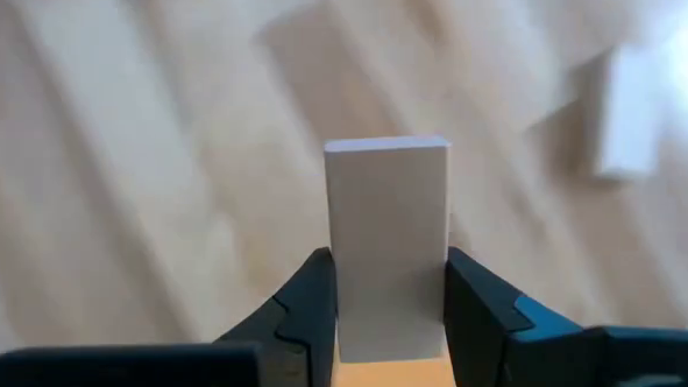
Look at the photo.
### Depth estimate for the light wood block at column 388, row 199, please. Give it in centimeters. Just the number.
9.3

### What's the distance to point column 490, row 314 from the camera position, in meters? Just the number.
0.068

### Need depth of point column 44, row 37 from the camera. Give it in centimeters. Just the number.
17.5

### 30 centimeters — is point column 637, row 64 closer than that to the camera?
Yes.

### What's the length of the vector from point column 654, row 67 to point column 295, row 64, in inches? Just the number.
7.5

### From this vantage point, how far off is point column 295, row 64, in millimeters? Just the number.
185

